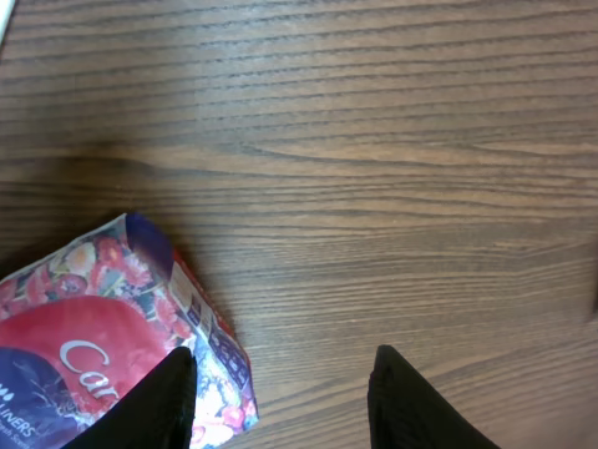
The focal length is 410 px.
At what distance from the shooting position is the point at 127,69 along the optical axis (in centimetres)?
18.5

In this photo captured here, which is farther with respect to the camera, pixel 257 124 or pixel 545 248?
pixel 545 248

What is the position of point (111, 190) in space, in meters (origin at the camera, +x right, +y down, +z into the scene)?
(-0.096, -0.017, 0.200)

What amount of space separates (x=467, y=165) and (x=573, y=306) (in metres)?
0.172

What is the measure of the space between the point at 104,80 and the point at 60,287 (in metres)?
0.097

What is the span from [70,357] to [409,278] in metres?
0.205

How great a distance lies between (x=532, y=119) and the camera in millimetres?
262

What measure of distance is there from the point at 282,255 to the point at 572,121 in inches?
8.21

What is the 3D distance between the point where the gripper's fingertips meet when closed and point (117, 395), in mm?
113

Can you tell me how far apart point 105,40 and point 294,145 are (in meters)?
0.104

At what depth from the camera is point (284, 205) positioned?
0.231m

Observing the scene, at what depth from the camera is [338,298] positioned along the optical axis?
26.5 cm

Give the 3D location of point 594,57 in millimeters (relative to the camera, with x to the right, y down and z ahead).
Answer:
(183, -103, 260)

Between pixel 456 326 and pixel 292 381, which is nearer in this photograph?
pixel 292 381

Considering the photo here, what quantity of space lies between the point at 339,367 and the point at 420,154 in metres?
0.154

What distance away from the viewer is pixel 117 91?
0.187 m

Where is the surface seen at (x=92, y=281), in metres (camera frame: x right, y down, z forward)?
(-0.084, 0.023, 0.159)

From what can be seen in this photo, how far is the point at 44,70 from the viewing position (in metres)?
0.175

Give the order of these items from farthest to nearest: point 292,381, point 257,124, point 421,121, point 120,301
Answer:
1. point 292,381
2. point 421,121
3. point 257,124
4. point 120,301

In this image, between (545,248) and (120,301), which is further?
(545,248)

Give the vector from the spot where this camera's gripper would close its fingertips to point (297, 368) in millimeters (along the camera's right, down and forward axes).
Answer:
(5, 64, 180)

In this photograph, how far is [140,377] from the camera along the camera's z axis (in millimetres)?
173

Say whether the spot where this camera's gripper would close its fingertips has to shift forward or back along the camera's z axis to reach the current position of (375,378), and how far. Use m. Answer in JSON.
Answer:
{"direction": "back", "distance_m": 0.017}

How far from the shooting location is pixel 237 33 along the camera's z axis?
0.194 m

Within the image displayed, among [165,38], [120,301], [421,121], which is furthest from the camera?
[421,121]

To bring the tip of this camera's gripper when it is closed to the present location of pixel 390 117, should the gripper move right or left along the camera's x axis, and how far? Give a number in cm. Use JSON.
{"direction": "right", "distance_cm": 5.8}

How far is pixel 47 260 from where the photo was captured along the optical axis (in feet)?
0.540
